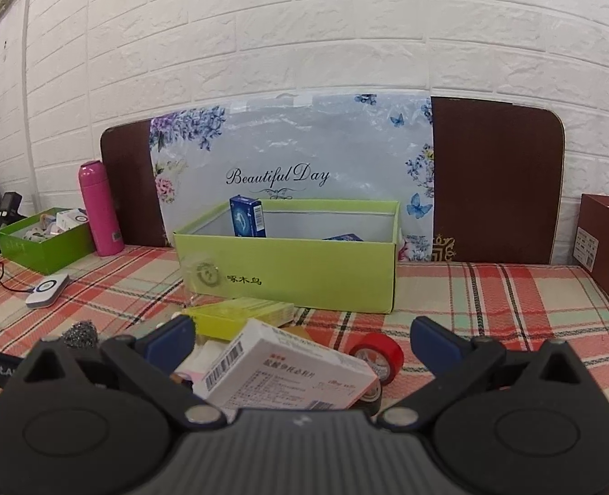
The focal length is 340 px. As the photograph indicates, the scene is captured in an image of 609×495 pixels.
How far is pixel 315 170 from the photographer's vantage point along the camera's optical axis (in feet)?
1.645

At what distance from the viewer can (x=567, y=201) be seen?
0.418m

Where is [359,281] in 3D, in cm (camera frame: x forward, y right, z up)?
(36.8, 6.0, -3.7)

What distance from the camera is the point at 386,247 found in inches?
13.49

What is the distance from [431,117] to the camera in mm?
426

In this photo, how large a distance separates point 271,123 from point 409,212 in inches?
9.80

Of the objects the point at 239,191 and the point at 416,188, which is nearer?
the point at 416,188

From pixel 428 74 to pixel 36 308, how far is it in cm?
70.8

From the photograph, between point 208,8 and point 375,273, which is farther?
point 208,8

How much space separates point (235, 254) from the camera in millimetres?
400

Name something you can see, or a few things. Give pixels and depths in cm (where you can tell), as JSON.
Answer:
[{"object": "lime green box", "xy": [300, 269], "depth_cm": 38.3}, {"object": "yellow box", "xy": [242, 312]}, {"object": "white medicine box", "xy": [287, 373], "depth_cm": 17.9}, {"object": "pink bottle", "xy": [99, 210], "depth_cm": 59.2}, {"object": "blue carton", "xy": [247, 215], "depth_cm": 45.4}, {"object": "floral headboard", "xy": [296, 169], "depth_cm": 50.9}]

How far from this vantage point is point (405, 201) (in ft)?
1.573

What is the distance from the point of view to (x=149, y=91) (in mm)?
553

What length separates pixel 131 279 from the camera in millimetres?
499

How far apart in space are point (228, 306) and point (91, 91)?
0.627 metres

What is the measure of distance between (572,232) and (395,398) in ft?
1.422

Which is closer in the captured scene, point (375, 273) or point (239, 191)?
point (375, 273)

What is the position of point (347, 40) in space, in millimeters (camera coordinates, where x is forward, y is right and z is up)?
(436, 66, 310)
